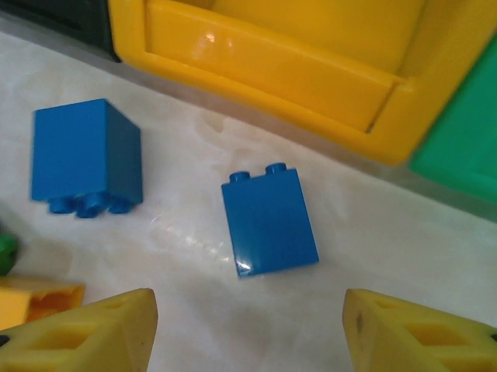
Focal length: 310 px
For a grab at the centre of this view, which way should the robot correct to get the blue lego located at (87, 147), right or left?
left
Is it true that the part of the yellow-orange container located at (363, 73) is anywhere but the left half of the image?
yes
Suppose the picture is rotated 270 degrees counterclockwise. Is the yellow-orange container located at (363, 73) then in the top or bottom half?
bottom
